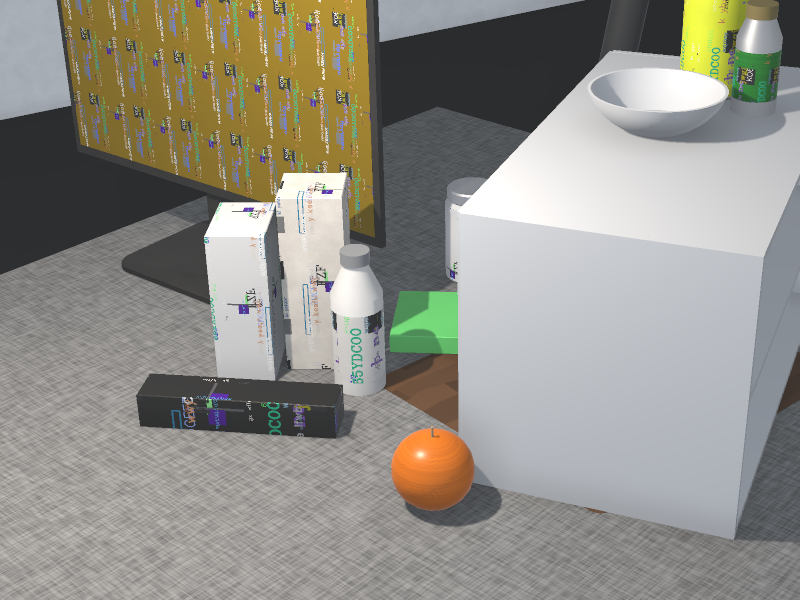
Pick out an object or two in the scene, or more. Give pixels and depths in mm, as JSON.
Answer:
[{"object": "monitor", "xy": [228, 106], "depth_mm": 1583}]

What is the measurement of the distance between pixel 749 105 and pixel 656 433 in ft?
1.210

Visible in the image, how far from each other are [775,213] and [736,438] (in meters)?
0.189

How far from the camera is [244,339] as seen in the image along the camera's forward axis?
1.430 m

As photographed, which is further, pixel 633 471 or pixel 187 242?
pixel 187 242

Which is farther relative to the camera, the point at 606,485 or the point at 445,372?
the point at 445,372

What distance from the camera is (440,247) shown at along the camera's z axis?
1739 millimetres

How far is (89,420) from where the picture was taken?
4.569ft

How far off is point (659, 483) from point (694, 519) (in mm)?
44

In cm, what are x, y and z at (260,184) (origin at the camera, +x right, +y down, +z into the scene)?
(-16.1, -13.4, 159.8)

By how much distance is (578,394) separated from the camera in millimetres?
1191

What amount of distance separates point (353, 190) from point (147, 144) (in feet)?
1.104

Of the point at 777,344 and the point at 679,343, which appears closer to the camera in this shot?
the point at 679,343

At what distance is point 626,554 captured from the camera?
1.178 meters

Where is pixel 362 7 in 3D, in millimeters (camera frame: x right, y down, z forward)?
(-38, -296, 1398)

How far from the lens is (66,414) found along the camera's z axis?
1.404 m

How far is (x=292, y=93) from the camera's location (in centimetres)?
150.9

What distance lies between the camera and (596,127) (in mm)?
1337
